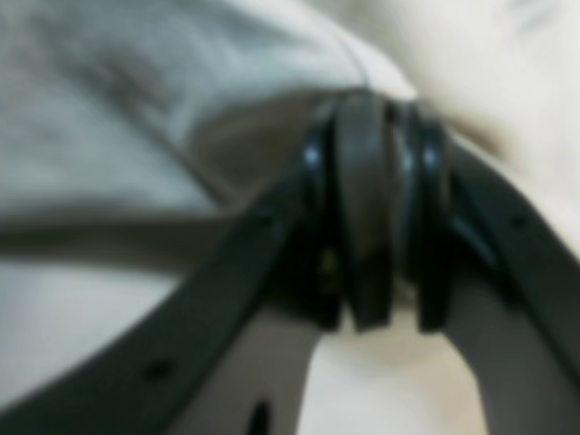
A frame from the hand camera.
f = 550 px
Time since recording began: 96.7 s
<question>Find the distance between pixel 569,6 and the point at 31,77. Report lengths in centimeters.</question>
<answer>20.9 centimeters</answer>
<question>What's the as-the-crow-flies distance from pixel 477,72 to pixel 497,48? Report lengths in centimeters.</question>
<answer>1.4 centimeters</answer>
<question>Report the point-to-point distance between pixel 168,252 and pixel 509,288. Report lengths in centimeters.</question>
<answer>14.9 centimeters</answer>
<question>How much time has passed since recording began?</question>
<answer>96.7 seconds have passed since recording began.</answer>
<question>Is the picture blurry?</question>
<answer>Yes, it's quite blurry.</answer>
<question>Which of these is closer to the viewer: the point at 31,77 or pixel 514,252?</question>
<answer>pixel 514,252</answer>
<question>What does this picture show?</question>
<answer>A blurry close-up of a dark gripper up against some pale, grey-white folded material that looks like cloth.</answer>
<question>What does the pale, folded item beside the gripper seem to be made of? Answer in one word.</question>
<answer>Fabric</answer>
